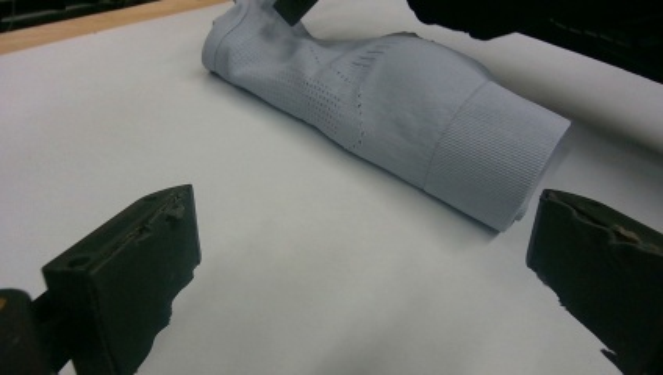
How far off is point (107,74) from whoever took this picture? Give it in inches. Just the number.

11.5

How far off is point (49,97) from whoever took this picture? Give it in inches. Just the number.

10.3

How far off is point (75,53) from whoever took this picture? Give it in inches. Just the number.

12.2

How far off is point (532,216) from whoever took this picture? Give it in inches. Just the number.

8.9

How far off is point (269,347) from whoever took this picture? Give it in inches. Just the number.

6.1

How far off is point (158,144) from whoever took this picture? Give it in inches. Just the number.

9.4

Now find how far point (75,53) is from point (49,97). Give it in inches. Just the number.

2.9

How far from the camera would you say point (286,210) is? Give it in inches. Just the number.

8.3

